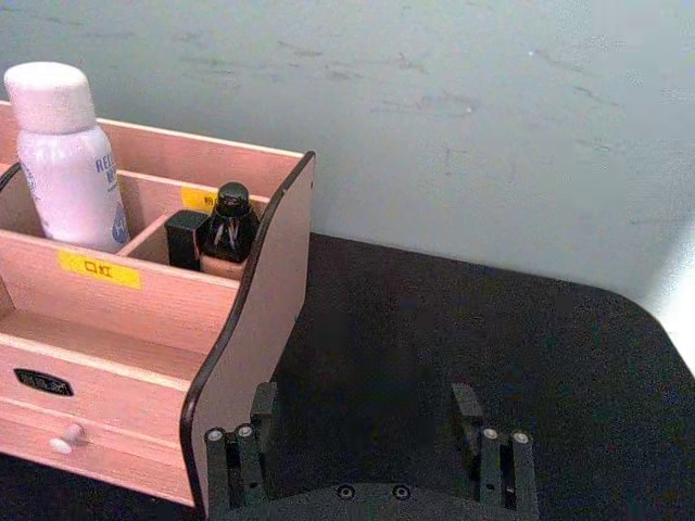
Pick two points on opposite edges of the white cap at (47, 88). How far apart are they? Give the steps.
True size: about 3.7 cm
Endpoints: (41, 62), (58, 133)
Size in pixels = sqrt((58 - 41)^2 + (133 - 62)^2) = 73 px
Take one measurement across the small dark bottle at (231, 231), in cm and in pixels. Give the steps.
True size: about 4.2 cm
Endpoints: (223, 258), (245, 187)
Size in pixels = sqrt((245 - 223)^2 + (258 - 187)^2) = 74 px
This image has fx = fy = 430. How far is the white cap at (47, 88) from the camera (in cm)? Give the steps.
Depth = focal length * true size / size in pixels = 430 * 3.7 / 73 = 21.8 cm
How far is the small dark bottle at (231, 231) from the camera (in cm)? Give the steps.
Depth = focal length * true size / size in pixels = 430 * 4.2 / 74 = 24.4 cm
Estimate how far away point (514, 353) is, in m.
0.359
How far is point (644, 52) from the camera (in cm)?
33.4
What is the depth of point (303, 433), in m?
0.276
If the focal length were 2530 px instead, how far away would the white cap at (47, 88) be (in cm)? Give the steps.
Depth = focal length * true size / size in pixels = 2530 * 3.7 / 73 = 128.2 cm
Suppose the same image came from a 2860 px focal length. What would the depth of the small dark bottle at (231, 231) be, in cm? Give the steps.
Depth = focal length * true size / size in pixels = 2860 * 4.2 / 74 = 162.3 cm
